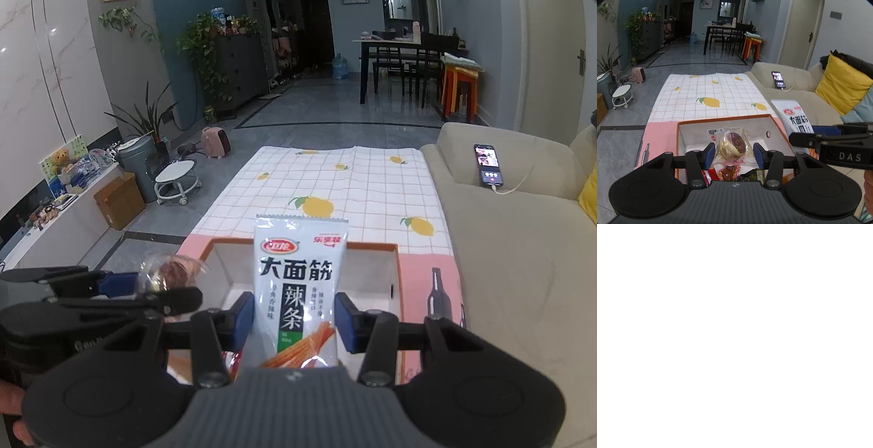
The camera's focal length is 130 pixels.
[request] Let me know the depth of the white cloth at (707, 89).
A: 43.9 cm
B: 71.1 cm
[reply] B
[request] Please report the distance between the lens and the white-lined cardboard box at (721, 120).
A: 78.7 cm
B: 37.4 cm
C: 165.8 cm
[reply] B
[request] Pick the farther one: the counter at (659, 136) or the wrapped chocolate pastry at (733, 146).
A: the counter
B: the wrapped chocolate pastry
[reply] A
